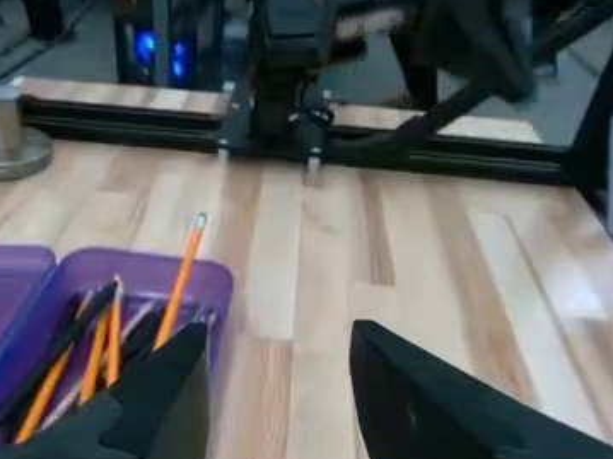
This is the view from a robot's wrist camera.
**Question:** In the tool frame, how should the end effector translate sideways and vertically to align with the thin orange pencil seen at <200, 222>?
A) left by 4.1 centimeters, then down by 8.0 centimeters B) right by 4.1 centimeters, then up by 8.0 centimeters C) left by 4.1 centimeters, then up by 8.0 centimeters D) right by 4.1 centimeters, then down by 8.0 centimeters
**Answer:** A

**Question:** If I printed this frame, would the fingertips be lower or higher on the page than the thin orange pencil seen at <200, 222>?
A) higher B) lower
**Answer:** B

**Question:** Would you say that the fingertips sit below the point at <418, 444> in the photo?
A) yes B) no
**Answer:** B

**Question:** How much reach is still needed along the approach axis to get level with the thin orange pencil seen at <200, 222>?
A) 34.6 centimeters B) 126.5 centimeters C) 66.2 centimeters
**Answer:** A

